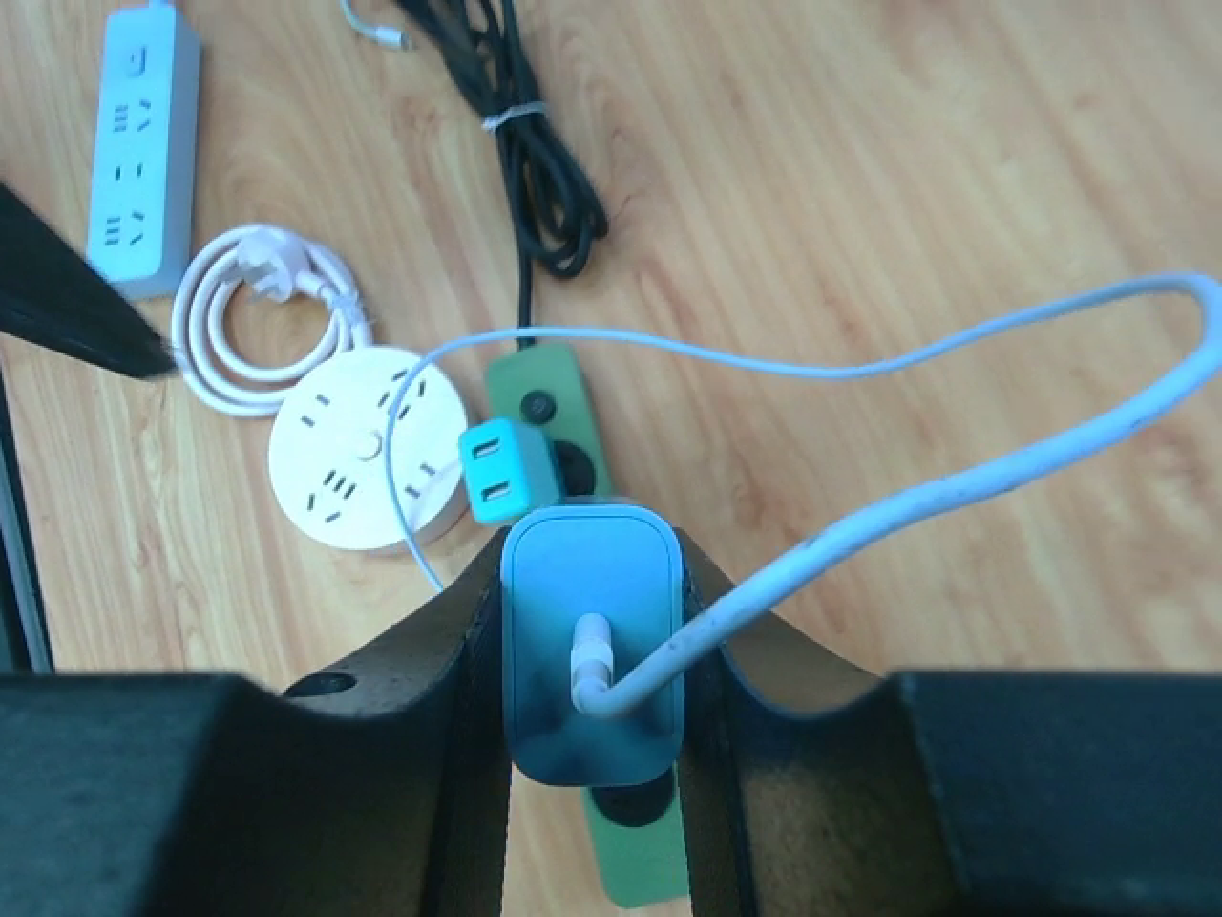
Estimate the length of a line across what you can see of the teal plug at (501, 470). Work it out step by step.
Physical size ≈ 4.0 cm
Endpoints: (464, 480), (553, 457)
Size in the image = √((553 − 464)² + (480 − 457)²) = 92 px
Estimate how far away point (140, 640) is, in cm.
37.4
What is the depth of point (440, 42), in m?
0.41
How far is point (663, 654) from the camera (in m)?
0.09
